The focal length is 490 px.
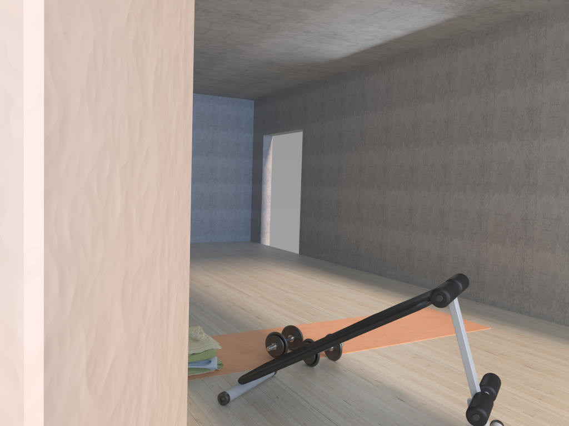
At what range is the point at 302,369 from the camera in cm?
306

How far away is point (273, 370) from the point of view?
2.45 meters

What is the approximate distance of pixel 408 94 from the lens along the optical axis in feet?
19.4

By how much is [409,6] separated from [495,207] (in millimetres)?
2079

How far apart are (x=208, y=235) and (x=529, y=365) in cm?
687

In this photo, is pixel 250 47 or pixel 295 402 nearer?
pixel 295 402

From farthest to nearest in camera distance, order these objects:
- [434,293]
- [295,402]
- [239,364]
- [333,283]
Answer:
[333,283] → [239,364] → [295,402] → [434,293]

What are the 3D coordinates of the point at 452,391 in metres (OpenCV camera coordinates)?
(0.95, 1.02, 2.79)

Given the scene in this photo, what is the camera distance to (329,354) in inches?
128

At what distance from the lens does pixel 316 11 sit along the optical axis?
15.1ft

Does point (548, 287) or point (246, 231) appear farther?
point (246, 231)

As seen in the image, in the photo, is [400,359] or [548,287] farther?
[548,287]

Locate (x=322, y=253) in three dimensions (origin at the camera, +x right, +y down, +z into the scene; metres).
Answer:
(0.57, 0.62, 7.55)

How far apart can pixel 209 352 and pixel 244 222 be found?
22.4 feet

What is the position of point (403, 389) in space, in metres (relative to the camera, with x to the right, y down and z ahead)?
(0.68, 1.01, 2.81)

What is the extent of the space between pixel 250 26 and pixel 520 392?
4.10m

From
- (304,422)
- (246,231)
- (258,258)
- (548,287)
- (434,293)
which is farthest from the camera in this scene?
(246,231)

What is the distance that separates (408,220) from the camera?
591 centimetres

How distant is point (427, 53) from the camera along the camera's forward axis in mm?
5627

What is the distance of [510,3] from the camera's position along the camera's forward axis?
168 inches

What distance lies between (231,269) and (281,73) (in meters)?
2.95

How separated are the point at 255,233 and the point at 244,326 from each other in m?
5.71

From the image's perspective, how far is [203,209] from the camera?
929cm
